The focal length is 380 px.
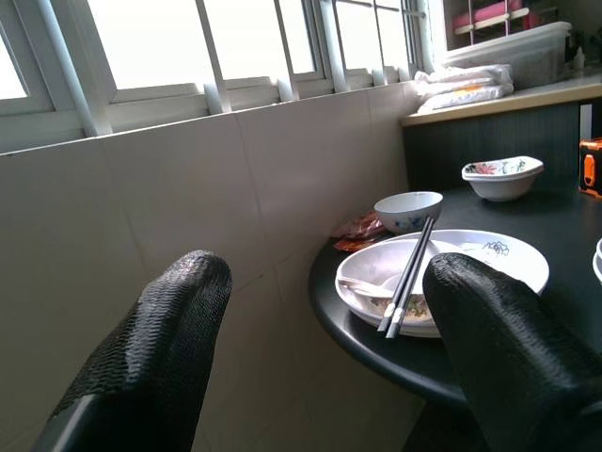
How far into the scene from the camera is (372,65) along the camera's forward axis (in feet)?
3.198

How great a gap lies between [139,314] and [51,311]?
0.339 metres

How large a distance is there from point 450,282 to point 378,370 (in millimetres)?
284

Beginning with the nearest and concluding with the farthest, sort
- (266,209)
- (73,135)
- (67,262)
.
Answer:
(67,262) < (73,135) < (266,209)

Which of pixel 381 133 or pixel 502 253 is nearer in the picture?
pixel 502 253

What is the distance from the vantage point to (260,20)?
0.676 m

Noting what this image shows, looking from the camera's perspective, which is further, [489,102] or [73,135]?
[489,102]

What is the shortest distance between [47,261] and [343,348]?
292mm

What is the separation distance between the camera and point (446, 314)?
0.091 meters

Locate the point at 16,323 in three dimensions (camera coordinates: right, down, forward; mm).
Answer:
(-240, 82, 320)

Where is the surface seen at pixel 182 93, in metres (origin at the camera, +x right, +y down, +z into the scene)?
(-0.168, -0.191, 0.543)

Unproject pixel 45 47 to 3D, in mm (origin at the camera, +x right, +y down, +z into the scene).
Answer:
(-272, -191, 404)

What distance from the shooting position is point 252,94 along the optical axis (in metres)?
0.657

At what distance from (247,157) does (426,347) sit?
1.097 feet

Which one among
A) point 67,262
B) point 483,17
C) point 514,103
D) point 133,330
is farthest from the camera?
point 483,17

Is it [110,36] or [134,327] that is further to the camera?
[110,36]

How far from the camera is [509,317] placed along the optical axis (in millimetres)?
69

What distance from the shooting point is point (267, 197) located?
559mm

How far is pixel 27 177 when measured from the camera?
325 mm

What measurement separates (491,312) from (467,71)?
0.984 metres

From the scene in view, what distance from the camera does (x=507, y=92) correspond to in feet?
2.924

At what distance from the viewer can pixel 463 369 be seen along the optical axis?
0.084m

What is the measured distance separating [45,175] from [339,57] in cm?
67.0
